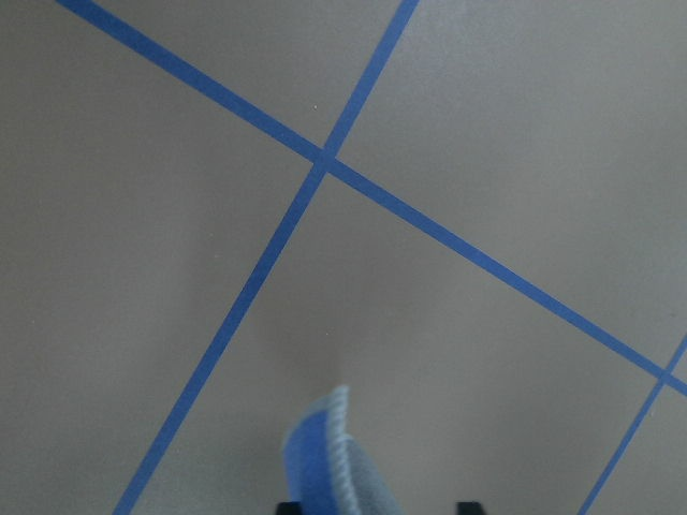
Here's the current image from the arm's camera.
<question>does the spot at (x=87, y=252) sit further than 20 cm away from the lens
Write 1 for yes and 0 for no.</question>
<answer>1</answer>
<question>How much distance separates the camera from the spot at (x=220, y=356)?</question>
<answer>32.2 cm or so.</answer>
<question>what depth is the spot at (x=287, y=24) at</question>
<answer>I'd say 29.0 cm.</answer>
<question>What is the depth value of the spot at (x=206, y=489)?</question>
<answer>Close to 34.0 cm.</answer>
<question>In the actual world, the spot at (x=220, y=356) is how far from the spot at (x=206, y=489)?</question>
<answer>I get 9.7 cm.</answer>
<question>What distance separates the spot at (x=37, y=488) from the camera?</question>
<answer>It's roughly 30.2 cm from the lens.</answer>
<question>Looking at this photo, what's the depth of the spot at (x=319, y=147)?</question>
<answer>Somewhere near 31.2 cm.</answer>
